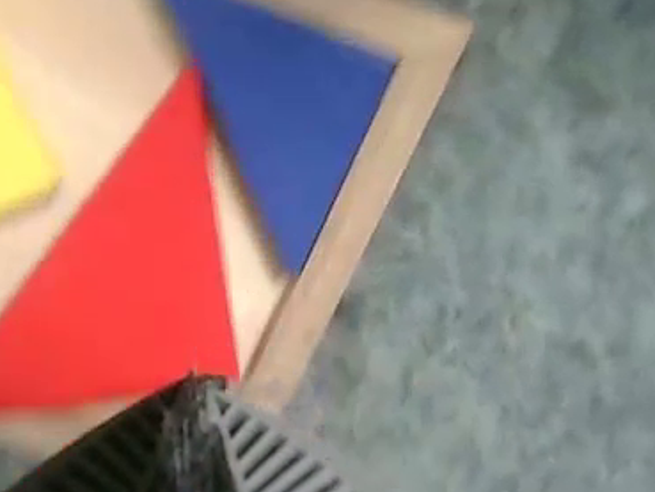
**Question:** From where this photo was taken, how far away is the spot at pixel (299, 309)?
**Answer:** 180 mm

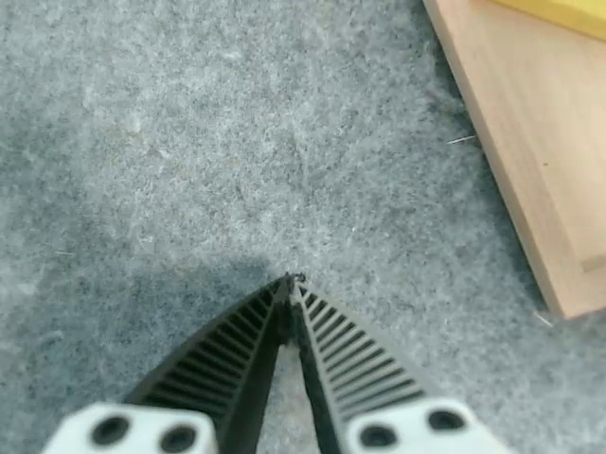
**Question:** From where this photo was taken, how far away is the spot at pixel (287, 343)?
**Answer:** 129 mm

